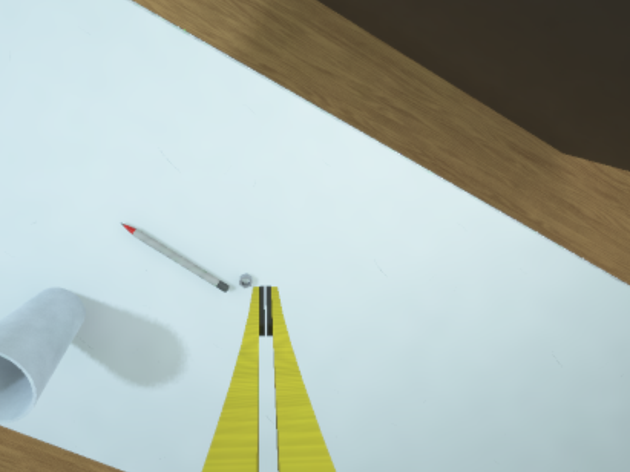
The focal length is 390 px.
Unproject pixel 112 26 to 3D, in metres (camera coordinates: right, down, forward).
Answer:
(-0.171, -0.176, 0.299)

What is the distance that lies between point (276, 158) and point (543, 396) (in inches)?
16.61

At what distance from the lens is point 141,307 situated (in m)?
0.40

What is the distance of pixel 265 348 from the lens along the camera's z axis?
439 millimetres

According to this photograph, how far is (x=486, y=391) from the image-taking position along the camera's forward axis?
0.49m

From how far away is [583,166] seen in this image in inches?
43.26

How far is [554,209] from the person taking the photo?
1.14m

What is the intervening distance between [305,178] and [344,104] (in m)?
0.67

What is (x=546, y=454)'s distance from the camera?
53.6 cm

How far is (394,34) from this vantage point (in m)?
0.81

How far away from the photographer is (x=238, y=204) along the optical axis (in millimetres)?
370

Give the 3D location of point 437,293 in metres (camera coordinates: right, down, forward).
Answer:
(0.126, 0.059, 0.429)
